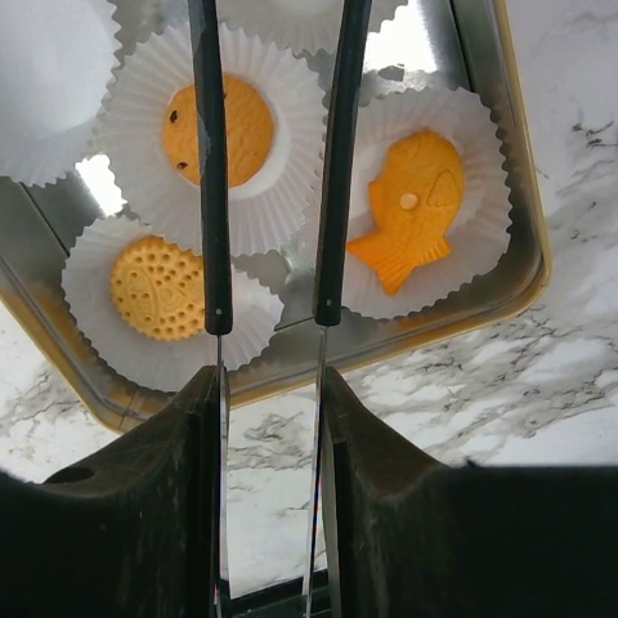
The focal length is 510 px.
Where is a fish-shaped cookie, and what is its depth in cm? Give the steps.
Location: (415, 198)
Endpoints: (384, 290), (438, 135)
Span in pixels = √((438 - 384)² + (290 - 135)²) = 164 px
Physical span ≈ 6.3 cm
Depth = focal length × physical span / span in pixels = 510 × 6.3 / 164 = 19.6 cm
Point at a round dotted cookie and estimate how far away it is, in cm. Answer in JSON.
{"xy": [249, 125], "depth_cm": 19.2}
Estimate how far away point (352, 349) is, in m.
0.202
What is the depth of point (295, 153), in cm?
19.5
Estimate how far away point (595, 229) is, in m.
0.221
